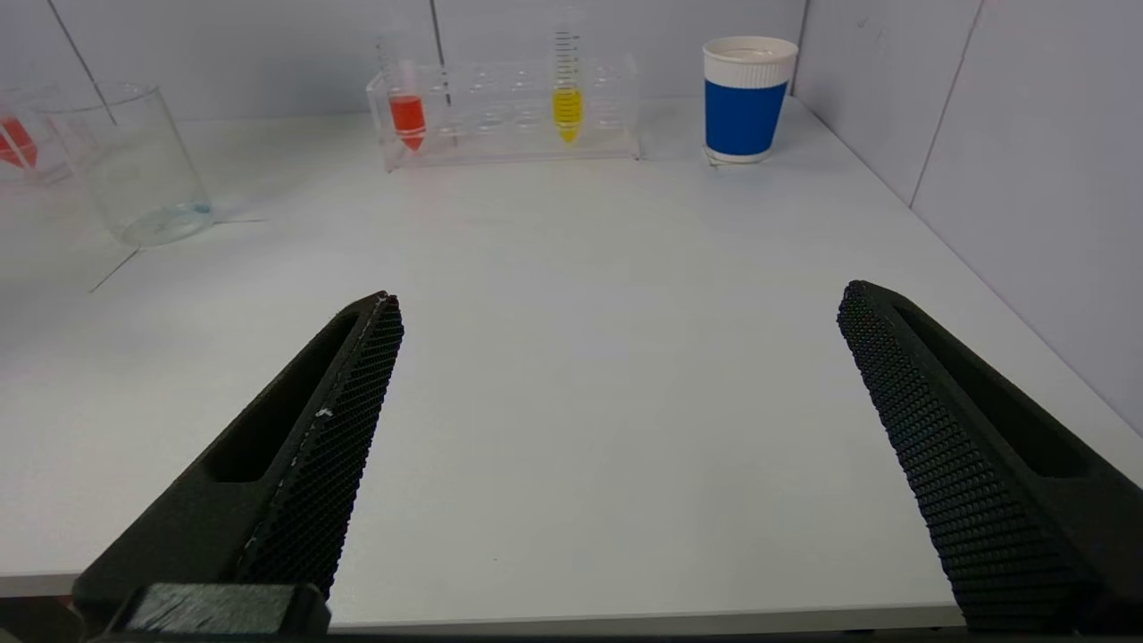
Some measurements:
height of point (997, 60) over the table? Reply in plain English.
Point (997, 60) is 11 cm above the table.
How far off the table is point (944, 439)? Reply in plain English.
Relative to the table, the height of point (944, 439) is 15 cm.
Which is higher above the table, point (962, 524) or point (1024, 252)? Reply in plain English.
The one that's higher is point (962, 524).
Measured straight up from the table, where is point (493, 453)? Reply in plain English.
Point (493, 453) is 0 cm above the table.
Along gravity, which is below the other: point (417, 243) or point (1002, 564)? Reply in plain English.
The one that's lower is point (417, 243).
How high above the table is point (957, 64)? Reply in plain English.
Point (957, 64) is 10 cm above the table.
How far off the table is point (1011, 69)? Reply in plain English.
Measured up from the table, point (1011, 69) is at 11 cm.
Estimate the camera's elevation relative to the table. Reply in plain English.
The camera is 22 cm above the table.
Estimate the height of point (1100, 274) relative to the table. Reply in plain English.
Measured up from the table, point (1100, 274) is at 5 cm.
